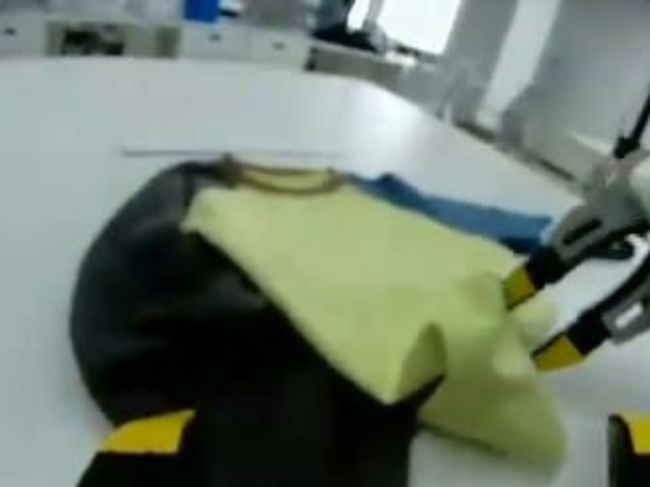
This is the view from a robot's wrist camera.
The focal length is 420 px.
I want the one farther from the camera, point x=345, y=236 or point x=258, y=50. It would be point x=258, y=50.
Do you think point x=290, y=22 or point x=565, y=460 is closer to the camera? Point x=565, y=460 is closest.
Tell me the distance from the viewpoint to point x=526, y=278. Close to 9.4 inches.
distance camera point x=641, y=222 It's 7.3 inches away.
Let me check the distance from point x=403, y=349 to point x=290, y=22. Around 151.9 inches, point to point.
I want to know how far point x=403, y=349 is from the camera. About 8.1 inches.
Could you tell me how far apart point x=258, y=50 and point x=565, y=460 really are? Roughly 95.1 inches in a straight line.
